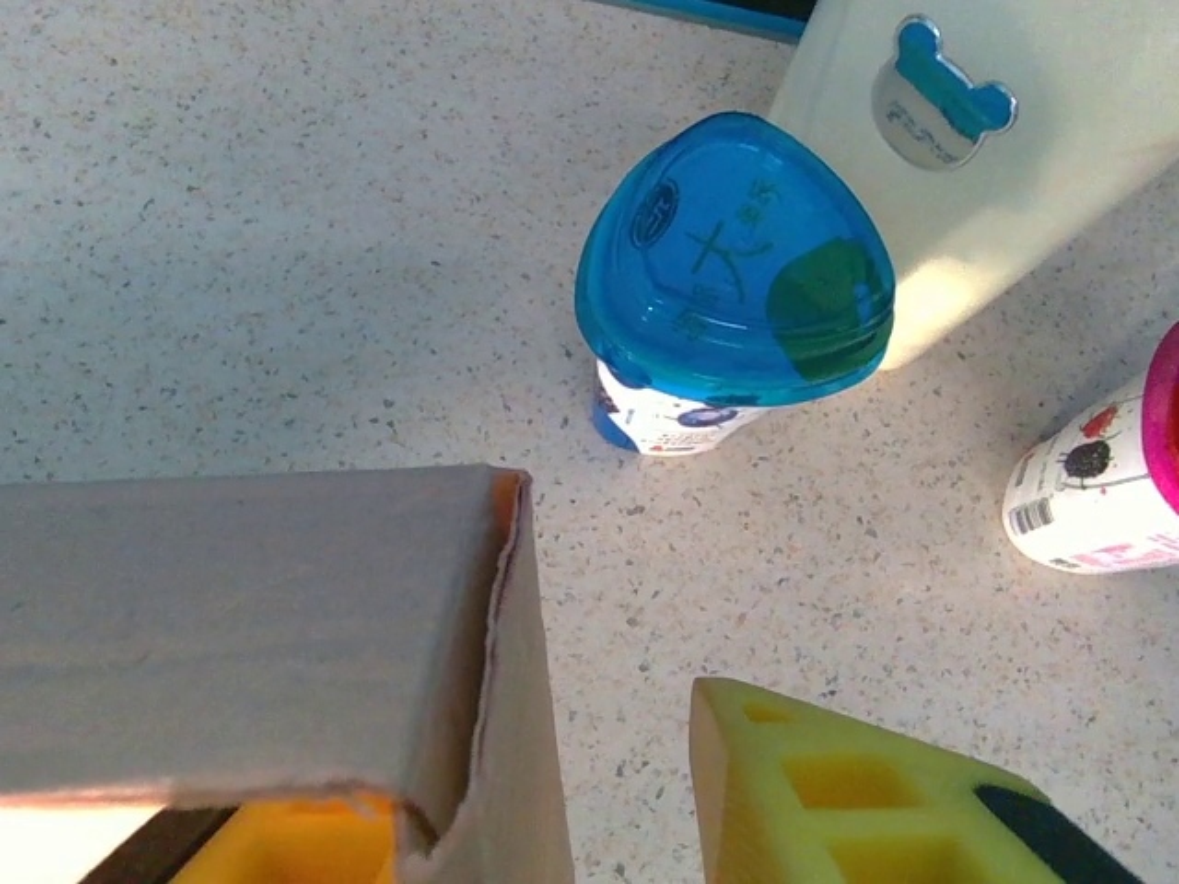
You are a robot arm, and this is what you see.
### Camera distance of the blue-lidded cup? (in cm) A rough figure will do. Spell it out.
twenty-one centimetres

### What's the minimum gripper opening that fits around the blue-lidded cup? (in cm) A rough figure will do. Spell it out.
nine centimetres

